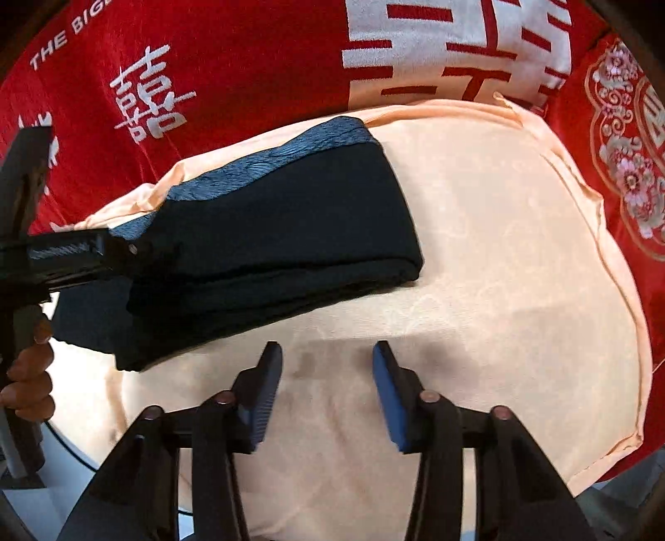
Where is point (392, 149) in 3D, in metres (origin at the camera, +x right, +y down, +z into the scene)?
(0.070, -0.146, 0.246)

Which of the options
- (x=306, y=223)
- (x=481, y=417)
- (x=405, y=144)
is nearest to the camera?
(x=481, y=417)

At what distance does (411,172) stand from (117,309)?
1.082 ft

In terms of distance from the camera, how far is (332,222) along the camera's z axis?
173mm

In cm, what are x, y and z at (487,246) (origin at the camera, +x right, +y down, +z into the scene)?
(14.5, -3.4, 20.0)

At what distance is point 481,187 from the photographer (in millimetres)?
215

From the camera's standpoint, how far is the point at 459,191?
0.22 metres

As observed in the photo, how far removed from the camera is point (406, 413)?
2.88 inches

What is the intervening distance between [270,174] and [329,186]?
4.9cm

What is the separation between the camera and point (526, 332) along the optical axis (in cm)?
16.2

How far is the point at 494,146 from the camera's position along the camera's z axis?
222mm

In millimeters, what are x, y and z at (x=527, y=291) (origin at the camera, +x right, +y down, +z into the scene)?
(178, 6, 179)

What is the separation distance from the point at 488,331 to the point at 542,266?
0.311 feet

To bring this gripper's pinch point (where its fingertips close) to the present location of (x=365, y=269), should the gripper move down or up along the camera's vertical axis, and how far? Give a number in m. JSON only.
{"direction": "up", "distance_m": 0.046}

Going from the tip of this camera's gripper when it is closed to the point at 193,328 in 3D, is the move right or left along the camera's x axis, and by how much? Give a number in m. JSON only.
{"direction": "left", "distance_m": 0.113}

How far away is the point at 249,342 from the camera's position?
7.75 inches

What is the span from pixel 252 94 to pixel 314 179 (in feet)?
0.56

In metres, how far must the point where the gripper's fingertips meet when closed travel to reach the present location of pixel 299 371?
0.07

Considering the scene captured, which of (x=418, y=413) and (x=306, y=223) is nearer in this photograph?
(x=418, y=413)

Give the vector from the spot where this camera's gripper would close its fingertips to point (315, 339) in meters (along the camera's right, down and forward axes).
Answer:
(-0.011, 0.006, 0.061)

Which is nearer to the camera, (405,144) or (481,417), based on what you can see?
(481,417)

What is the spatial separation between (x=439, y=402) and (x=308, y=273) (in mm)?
122

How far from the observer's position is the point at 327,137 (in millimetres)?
191

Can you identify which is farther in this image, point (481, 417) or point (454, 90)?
point (454, 90)

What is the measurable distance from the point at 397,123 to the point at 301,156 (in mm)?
150

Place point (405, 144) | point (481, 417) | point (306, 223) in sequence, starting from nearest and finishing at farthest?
point (481, 417), point (306, 223), point (405, 144)

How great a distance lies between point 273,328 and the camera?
19.7 centimetres
